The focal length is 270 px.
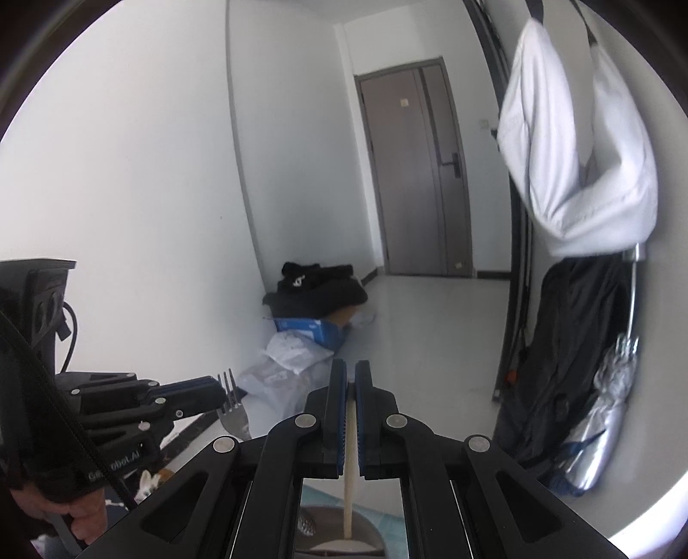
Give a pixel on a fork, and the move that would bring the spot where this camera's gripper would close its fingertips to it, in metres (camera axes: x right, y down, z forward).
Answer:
[232,406], offset (-0.089, 0.043, 0.041)

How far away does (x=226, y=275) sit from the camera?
1.129 meters

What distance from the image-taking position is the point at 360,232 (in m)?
2.294

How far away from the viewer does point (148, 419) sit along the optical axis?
104mm

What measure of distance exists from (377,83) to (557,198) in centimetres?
247.5

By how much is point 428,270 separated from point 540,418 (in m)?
2.268

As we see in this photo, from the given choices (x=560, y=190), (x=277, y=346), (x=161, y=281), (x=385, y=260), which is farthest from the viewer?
(x=385, y=260)

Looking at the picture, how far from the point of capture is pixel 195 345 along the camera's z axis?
994 millimetres

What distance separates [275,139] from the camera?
131.4 cm

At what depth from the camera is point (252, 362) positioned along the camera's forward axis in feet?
4.201

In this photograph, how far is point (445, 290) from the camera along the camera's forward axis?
2.069 metres

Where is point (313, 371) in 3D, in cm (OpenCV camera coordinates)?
(-17.8, 33.3, 118.0)

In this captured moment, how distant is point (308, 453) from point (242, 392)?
4.322 ft

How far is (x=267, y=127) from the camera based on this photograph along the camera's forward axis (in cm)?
124.0

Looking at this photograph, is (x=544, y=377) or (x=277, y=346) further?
(x=277, y=346)

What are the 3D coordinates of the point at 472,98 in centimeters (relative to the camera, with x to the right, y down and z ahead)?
(98.1, -163.3, 153.6)

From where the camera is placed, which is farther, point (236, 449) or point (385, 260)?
point (385, 260)

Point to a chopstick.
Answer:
[349,482]

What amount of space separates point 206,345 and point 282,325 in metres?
0.450
